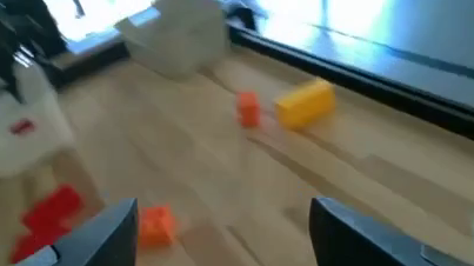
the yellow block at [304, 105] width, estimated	39 millimeters
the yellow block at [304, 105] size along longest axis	70 millimeters
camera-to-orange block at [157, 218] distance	359 millimeters
